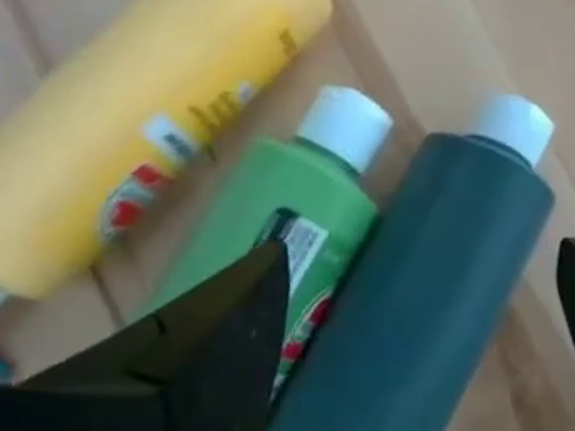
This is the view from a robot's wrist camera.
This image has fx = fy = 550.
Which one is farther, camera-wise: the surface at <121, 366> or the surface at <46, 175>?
the surface at <46, 175>
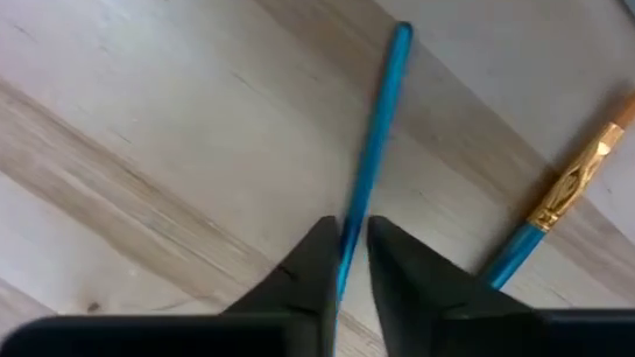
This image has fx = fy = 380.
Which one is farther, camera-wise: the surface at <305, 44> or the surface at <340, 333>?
the surface at <340, 333>
